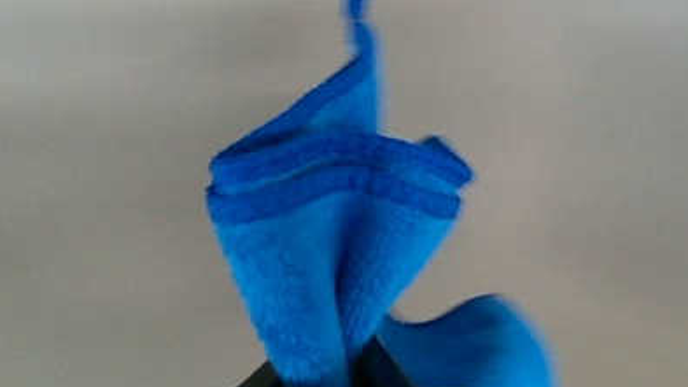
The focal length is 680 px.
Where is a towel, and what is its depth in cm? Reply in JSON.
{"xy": [331, 211], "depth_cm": 12.4}
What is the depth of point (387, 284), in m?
0.133
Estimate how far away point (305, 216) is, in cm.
12.1
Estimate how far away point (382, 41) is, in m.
0.401
